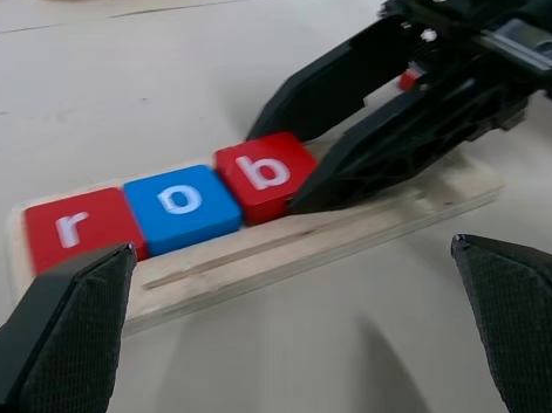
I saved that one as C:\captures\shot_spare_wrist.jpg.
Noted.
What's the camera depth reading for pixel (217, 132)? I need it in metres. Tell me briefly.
0.204 m.

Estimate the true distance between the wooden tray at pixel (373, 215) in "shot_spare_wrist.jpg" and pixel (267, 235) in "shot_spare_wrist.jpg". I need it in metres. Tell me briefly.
Close to 0.039 m.

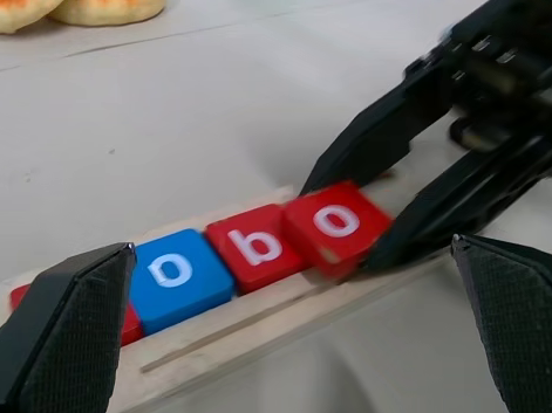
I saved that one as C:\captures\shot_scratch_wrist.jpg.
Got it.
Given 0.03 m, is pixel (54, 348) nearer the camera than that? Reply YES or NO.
NO

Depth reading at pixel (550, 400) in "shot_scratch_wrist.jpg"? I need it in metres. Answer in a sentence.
Pixel (550, 400) in "shot_scratch_wrist.jpg" sits about 0.071 m away.

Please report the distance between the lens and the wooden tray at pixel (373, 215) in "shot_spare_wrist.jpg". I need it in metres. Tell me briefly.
Depth: 0.162 m.

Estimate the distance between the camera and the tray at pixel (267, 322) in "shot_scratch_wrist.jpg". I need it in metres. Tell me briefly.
Depth: 0.143 m.

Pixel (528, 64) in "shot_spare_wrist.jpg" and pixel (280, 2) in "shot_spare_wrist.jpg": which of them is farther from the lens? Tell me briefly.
Pixel (280, 2) in "shot_spare_wrist.jpg", I'd say.

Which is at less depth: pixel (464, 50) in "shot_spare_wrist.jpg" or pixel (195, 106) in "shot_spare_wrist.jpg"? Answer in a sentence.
Pixel (464, 50) in "shot_spare_wrist.jpg" is closer to the camera.

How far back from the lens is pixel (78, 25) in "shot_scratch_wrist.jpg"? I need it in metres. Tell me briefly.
About 0.326 m from the camera.

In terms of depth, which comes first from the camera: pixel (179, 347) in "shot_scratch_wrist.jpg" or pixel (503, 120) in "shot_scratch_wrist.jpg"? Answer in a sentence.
Pretty sure it's pixel (179, 347) in "shot_scratch_wrist.jpg".

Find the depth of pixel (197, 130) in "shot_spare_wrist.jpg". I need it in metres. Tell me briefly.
0.204 m.

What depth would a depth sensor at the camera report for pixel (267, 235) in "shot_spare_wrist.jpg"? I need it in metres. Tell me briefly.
0.150 m, roughly.

